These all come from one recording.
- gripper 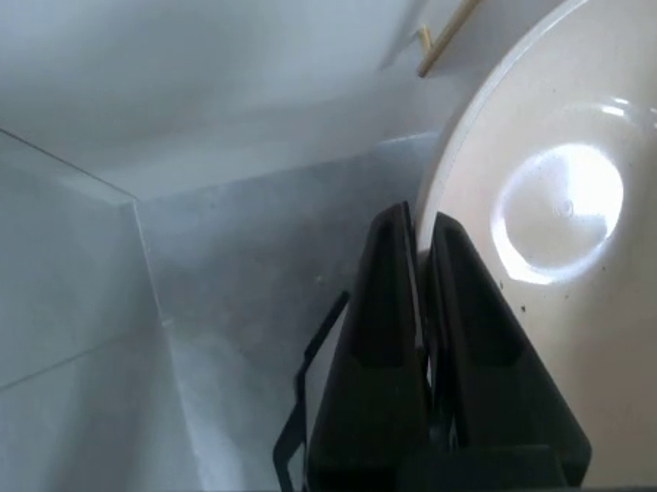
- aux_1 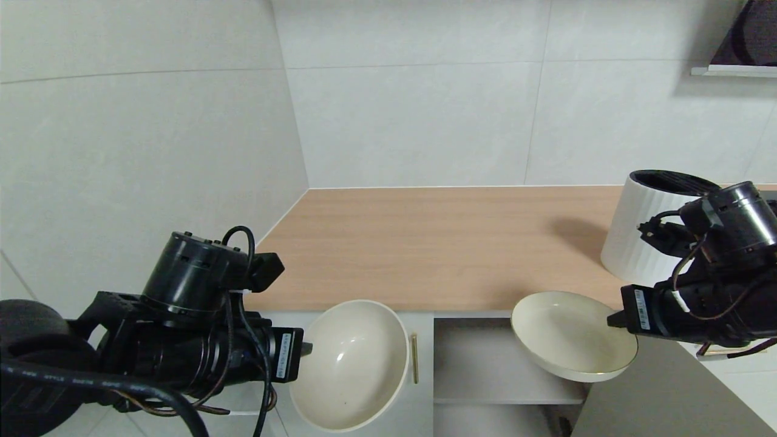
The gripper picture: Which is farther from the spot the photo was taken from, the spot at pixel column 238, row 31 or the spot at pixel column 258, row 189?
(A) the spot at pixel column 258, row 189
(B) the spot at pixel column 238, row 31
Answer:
(A) the spot at pixel column 258, row 189
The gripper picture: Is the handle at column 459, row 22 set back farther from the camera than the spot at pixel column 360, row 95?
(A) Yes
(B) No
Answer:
(B) No
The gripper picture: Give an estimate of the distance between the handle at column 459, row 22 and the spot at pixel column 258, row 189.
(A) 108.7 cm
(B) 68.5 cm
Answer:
(B) 68.5 cm
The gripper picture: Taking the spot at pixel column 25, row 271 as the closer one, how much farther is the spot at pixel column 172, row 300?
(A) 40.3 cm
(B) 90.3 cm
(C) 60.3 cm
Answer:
(A) 40.3 cm
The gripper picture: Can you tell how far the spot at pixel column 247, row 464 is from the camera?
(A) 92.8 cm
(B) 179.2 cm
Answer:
(A) 92.8 cm
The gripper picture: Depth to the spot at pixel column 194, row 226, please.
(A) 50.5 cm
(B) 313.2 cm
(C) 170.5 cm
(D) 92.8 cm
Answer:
(D) 92.8 cm
